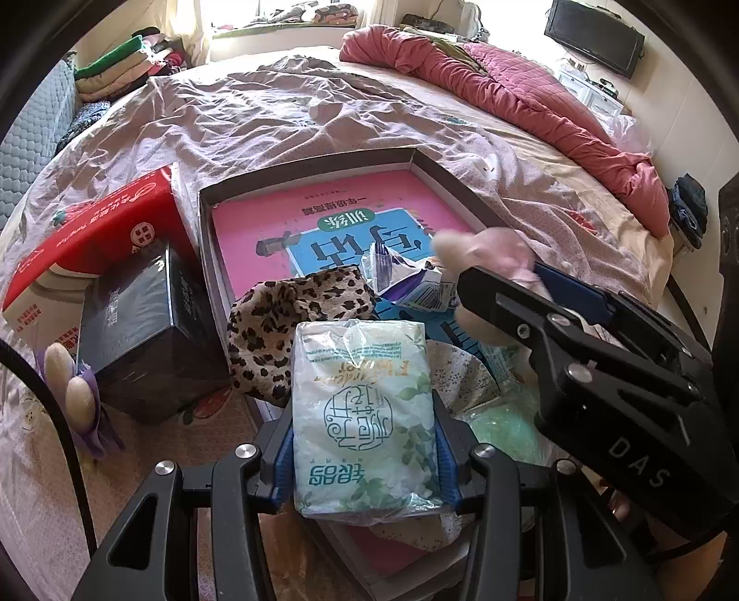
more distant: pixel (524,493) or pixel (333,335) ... Pixel (333,335)
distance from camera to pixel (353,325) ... 4.5 inches
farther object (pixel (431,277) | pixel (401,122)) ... Pixel (401,122)
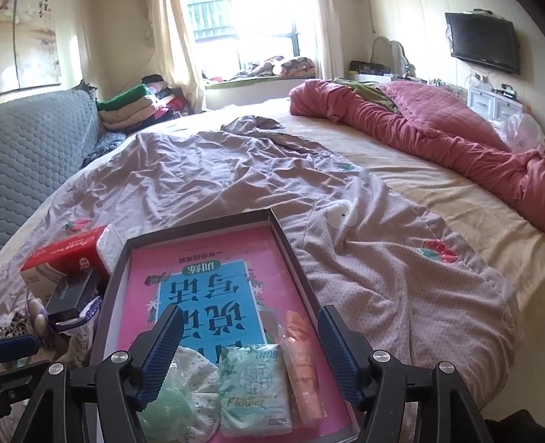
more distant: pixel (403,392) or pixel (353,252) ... Pixel (353,252)
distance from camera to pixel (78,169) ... 40.4 inches
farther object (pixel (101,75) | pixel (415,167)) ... Pixel (101,75)
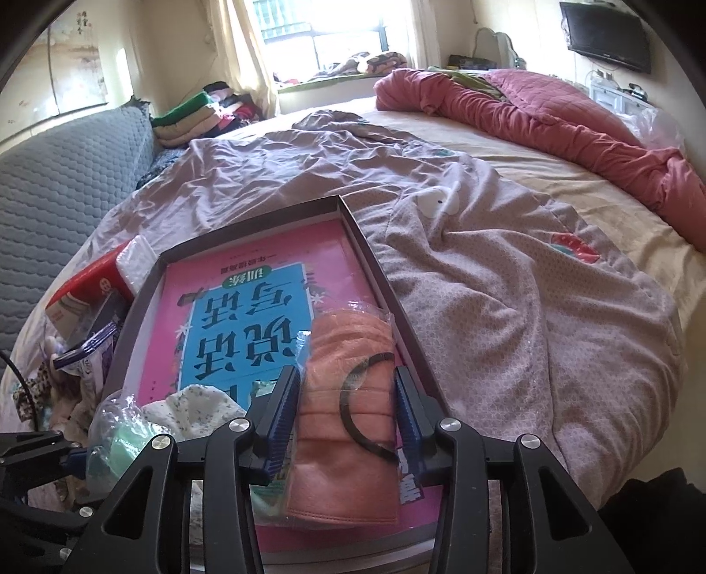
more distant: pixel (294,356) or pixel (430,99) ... Pixel (430,99)
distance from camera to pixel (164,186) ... 20.8 inches
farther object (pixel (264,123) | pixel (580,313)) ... Pixel (264,123)
